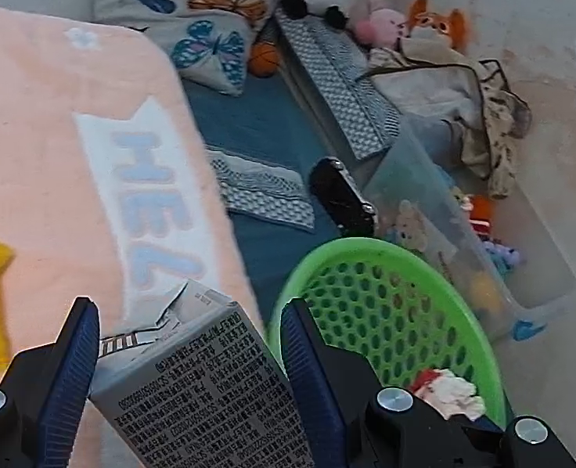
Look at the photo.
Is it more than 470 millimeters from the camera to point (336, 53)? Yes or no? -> Yes.
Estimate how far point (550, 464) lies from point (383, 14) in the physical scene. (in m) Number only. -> 1.215
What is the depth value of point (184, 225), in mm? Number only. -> 372
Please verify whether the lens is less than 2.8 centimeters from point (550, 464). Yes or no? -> No.
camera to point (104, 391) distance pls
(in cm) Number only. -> 9.9
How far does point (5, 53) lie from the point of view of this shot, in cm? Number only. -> 37.5
